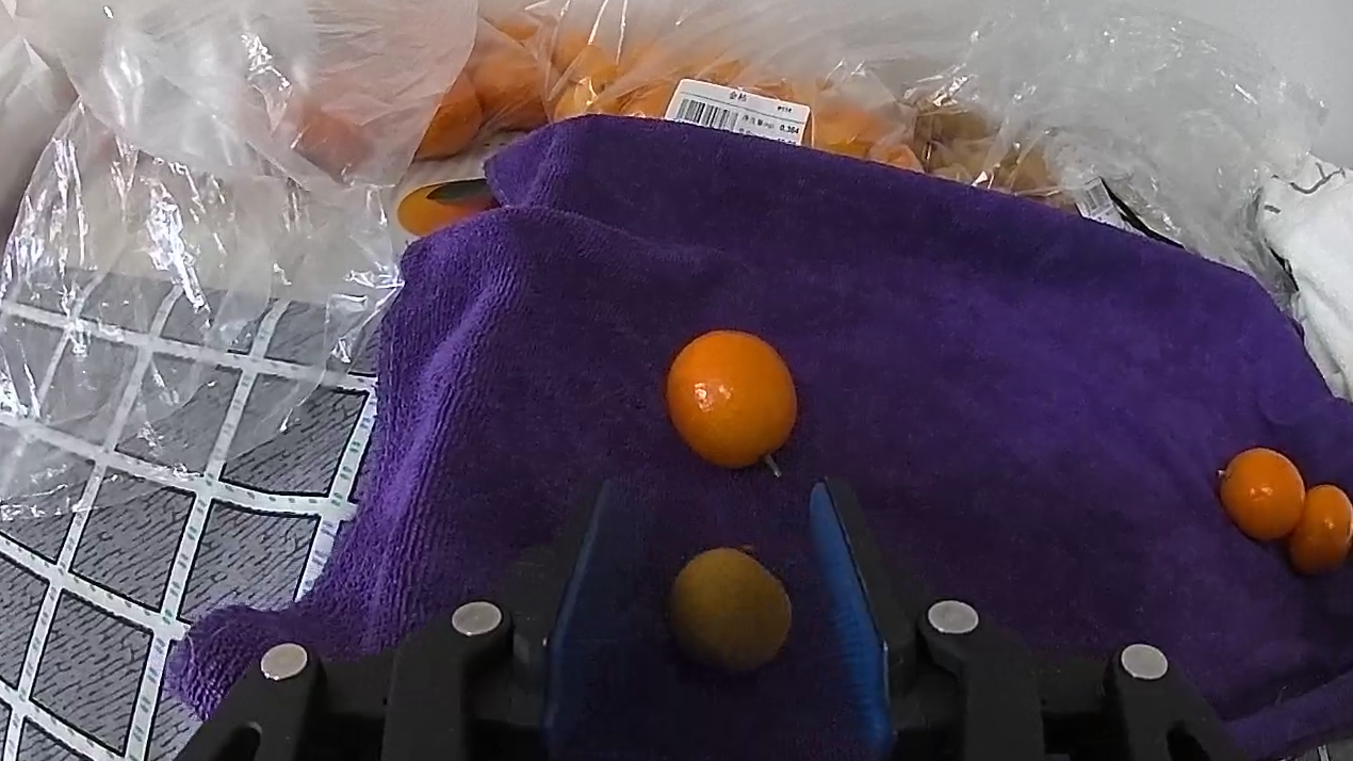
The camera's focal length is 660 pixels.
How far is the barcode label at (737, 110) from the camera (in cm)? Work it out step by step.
Real size ~ 5.6 cm
Opposite edges: (672, 97), (805, 124)
Apparent size = sqrt((805 - 672)**2 + (124 - 97)**2) = 136 px
Distance from the camera = focal length * real size / apparent size = 660 * 5.6 / 136 = 27.2 cm
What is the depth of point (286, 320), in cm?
16.3
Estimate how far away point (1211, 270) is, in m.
0.24
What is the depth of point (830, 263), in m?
0.23
